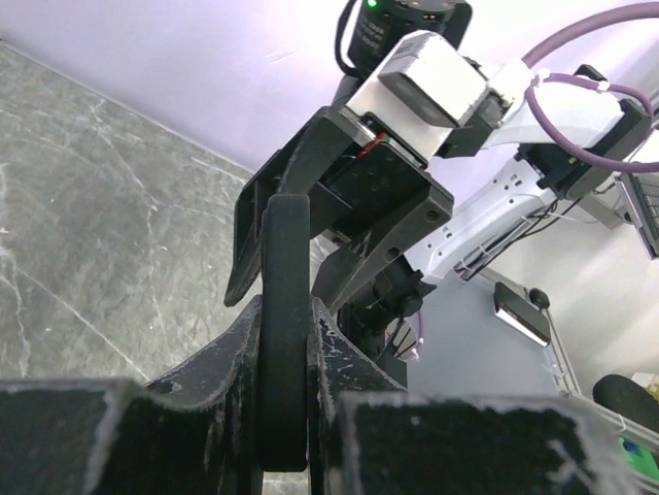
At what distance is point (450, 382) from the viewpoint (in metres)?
0.743

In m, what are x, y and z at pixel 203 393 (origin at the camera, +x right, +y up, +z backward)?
(-0.021, -0.024, -0.071)

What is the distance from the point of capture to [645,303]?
1.363 meters

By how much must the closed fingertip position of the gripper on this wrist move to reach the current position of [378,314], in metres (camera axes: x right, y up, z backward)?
(0.086, -0.082, -0.529)

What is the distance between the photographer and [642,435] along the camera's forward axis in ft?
3.014

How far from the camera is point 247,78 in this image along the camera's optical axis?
0.775 metres

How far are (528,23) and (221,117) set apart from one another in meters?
0.536

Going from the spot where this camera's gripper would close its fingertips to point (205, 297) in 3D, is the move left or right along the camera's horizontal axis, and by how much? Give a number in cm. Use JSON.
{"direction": "left", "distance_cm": 15.5}

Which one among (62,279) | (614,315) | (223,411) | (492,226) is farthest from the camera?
(614,315)

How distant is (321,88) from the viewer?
78.0 cm

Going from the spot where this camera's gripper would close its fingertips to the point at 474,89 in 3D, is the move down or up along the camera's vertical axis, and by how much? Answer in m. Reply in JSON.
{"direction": "up", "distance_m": 0.094}

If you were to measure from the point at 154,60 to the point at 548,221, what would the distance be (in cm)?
78.7

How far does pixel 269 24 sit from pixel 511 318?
0.746 metres

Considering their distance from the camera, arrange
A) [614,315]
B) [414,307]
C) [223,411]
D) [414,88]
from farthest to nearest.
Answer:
[614,315]
[414,307]
[414,88]
[223,411]

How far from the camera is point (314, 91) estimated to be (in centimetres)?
78.4

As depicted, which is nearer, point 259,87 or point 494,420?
point 494,420

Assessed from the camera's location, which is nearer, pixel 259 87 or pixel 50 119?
pixel 50 119

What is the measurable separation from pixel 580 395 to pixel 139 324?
0.862 metres

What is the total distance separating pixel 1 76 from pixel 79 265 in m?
0.370

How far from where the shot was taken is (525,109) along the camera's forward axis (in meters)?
0.396

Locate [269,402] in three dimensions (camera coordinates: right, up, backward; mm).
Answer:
(-14, -35, -99)

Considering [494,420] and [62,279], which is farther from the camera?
[62,279]

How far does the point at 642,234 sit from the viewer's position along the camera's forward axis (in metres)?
0.705

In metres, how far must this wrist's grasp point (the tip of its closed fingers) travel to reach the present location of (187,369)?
0.067

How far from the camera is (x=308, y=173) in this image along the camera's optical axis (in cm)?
24.2

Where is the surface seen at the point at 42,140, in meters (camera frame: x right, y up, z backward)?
(-0.413, 0.153, -0.617)

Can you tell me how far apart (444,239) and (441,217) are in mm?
347
